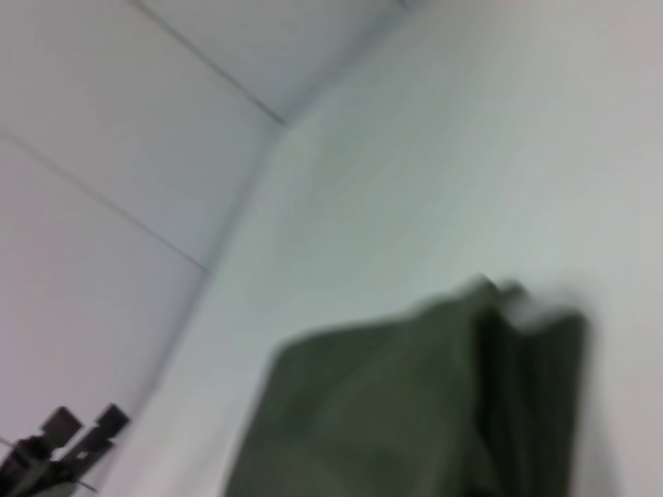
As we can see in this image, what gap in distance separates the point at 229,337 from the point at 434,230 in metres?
0.378

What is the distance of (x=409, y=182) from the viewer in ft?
2.027

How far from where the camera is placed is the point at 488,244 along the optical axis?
1.469ft

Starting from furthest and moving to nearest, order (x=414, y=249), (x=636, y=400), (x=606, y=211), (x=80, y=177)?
(x=80, y=177) > (x=414, y=249) > (x=606, y=211) > (x=636, y=400)

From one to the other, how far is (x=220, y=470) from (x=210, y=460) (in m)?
0.035

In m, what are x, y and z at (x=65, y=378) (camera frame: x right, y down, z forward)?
(-0.389, 0.182, 0.908)

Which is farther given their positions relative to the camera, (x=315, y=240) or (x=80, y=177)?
(x=80, y=177)

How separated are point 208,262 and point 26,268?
305 millimetres

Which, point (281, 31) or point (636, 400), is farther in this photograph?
point (281, 31)

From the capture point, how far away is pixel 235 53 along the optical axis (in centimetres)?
119.1

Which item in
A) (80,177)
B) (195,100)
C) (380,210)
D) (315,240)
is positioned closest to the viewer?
(380,210)

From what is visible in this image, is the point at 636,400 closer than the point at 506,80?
Yes

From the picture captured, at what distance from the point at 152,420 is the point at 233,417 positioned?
0.273 metres

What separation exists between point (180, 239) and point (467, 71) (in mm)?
629

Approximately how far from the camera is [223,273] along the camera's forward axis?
1018mm

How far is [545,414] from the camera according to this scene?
0.317m

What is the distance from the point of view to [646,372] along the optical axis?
11.38 inches

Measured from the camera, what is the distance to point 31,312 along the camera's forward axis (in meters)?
0.902

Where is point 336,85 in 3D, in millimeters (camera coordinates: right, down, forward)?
(-2, -287, 1088)

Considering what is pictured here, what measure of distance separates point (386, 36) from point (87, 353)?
66.4 centimetres

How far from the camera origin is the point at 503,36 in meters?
0.627

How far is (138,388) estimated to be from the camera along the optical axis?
3.203ft

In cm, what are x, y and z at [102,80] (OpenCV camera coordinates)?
(-40.3, -29.4, 108.6)
